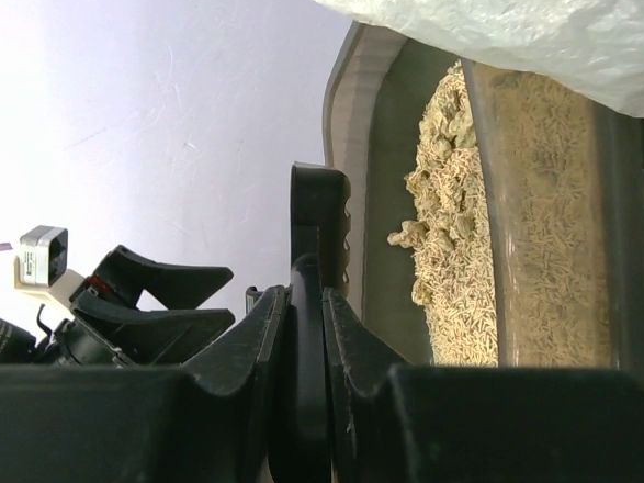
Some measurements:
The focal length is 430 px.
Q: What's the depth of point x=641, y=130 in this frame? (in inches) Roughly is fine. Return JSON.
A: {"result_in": 6}
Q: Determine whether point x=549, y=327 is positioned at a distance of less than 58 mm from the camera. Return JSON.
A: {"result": false}
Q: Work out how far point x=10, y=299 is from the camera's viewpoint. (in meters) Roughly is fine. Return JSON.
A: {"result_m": 0.71}
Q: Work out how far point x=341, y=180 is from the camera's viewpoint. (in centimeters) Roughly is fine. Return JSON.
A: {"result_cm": 19}
